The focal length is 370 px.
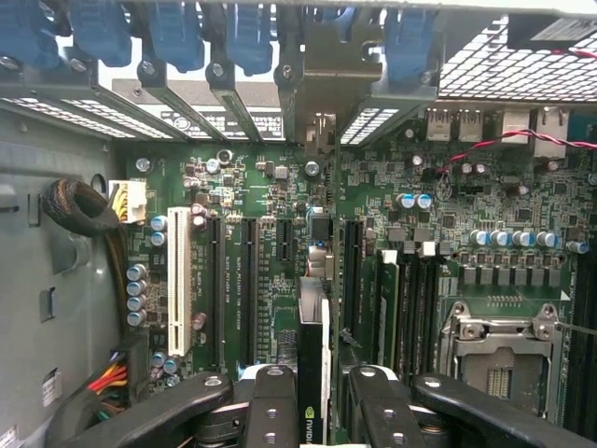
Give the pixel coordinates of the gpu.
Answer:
(312,327)

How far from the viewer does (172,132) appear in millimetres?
187

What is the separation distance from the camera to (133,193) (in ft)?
0.66

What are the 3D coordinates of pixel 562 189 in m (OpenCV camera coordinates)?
(0.161, -0.023, 0.220)

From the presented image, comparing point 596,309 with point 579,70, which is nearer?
point 579,70

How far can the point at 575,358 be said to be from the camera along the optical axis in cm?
22.7

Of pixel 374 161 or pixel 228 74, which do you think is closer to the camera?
pixel 228 74

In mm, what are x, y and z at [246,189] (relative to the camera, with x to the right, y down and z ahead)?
(-30, -23, 219)

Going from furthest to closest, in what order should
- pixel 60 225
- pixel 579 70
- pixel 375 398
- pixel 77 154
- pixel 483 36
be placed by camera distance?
pixel 77 154
pixel 60 225
pixel 579 70
pixel 483 36
pixel 375 398

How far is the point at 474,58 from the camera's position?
12.9 centimetres

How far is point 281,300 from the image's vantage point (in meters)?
0.22

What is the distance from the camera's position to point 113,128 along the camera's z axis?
0.571 ft

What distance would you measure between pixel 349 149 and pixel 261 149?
0.05m

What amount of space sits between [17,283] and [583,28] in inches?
7.71

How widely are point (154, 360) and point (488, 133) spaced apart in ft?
0.77

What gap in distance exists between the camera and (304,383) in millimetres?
121

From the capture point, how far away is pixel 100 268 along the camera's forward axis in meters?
0.20

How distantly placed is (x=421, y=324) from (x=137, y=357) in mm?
169

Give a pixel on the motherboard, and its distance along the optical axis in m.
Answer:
[251,186], 0.219 m
